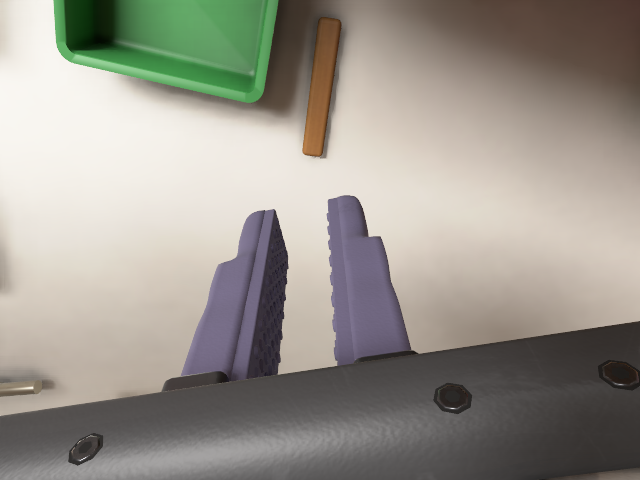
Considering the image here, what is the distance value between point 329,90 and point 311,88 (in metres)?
0.011

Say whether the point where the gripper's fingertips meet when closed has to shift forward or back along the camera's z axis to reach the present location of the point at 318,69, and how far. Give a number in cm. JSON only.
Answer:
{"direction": "forward", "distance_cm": 12.0}

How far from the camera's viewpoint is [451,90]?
0.938 feet

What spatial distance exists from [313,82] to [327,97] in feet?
0.041

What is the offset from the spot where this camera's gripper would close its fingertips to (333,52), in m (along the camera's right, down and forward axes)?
(0.012, -0.109, 0.115)

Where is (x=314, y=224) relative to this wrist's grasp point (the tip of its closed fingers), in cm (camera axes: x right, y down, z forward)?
(0.0, -0.8, 18.1)

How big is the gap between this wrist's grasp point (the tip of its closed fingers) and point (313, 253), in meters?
0.195

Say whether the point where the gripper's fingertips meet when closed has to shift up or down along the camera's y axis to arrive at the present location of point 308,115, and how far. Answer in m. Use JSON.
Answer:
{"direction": "up", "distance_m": 0.076}

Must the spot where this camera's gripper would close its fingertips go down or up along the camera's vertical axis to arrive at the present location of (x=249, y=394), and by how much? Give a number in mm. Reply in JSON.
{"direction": "down", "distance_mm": 26}

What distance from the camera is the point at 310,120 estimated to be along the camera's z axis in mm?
288

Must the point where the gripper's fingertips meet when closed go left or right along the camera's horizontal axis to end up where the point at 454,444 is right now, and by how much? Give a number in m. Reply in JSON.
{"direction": "right", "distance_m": 0.020}

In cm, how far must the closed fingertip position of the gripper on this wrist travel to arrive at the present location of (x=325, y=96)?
15.5

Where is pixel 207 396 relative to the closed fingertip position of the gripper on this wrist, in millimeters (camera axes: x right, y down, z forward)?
(-12, 27, -87)

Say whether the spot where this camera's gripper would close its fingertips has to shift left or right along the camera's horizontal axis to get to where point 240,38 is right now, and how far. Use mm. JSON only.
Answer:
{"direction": "left", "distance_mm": 43}

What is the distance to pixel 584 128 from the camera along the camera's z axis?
0.300 m

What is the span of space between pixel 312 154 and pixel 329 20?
8.2 centimetres

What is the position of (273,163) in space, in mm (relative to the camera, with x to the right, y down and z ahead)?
(-32, -53, 309)

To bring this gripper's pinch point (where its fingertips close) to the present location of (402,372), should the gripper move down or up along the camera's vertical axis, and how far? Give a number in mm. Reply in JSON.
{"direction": "down", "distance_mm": 22}

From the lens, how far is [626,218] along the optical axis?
0.335 meters

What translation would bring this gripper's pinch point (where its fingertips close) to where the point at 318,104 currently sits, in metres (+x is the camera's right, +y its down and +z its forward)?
(0.003, -0.082, 0.130)
